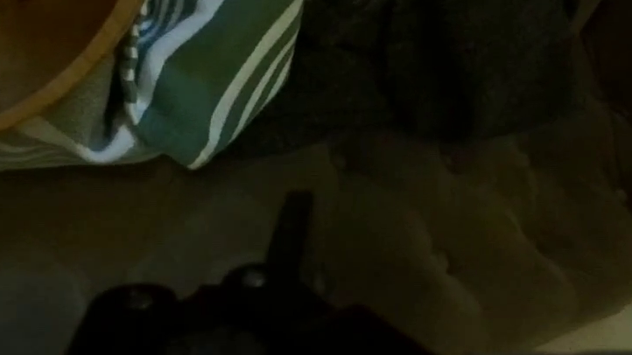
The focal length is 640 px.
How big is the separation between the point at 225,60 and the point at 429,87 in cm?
24.8

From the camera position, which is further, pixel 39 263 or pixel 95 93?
pixel 39 263

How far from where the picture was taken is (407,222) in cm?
58.7

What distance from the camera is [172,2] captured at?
1.106 feet

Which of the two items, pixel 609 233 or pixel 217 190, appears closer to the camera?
pixel 217 190

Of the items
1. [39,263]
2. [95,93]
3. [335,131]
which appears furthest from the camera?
[335,131]

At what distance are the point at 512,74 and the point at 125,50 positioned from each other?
0.36 m

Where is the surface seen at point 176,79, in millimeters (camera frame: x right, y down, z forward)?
(-75, -53, 351)

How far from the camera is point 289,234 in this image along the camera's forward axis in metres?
0.14

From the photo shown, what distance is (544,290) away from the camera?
668 millimetres

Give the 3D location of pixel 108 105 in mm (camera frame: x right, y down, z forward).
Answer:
(-106, -38, 339)

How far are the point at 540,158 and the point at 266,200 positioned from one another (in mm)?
432

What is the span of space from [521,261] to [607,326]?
0.854ft

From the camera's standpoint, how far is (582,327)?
755mm

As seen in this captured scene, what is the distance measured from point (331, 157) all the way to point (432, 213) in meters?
0.12

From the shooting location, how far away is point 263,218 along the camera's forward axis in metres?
0.50

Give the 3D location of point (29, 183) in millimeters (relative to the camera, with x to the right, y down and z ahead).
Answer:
(-171, 3, 404)

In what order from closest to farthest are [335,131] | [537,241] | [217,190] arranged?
[217,190] → [335,131] → [537,241]

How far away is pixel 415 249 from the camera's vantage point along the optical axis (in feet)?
1.88

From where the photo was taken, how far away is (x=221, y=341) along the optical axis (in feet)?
0.38

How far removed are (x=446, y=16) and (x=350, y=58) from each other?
8.6 centimetres

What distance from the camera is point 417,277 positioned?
0.55m

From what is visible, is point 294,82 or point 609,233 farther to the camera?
point 609,233
